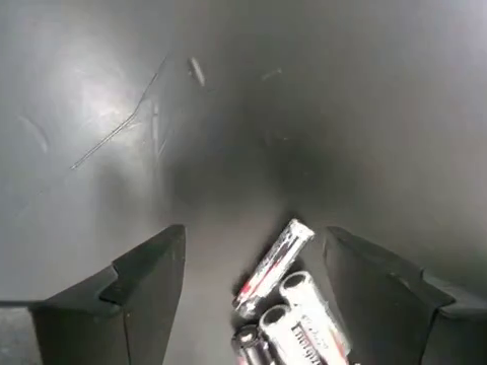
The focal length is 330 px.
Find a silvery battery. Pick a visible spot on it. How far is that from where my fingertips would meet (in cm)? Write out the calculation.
Where the fingertips would meet: at (256, 243), depth ~ 11.0 cm
Silvery battery: at (296, 234), depth ~ 12.7 cm
Forward = object depth - fingertip depth = 12.7 - 11.0 = 1.7 cm
Right of the fingertips ~ 1.7 cm
Down from the fingertips ~ 0.0 cm
Total distance = sqrt(forward**2 + right**2 + down**2) = sqrt(1.7**2 + 1.7**2 + 0.0**2) = 2.4 cm
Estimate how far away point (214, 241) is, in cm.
13.4
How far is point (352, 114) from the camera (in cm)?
12.7
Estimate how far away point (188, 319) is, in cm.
14.1
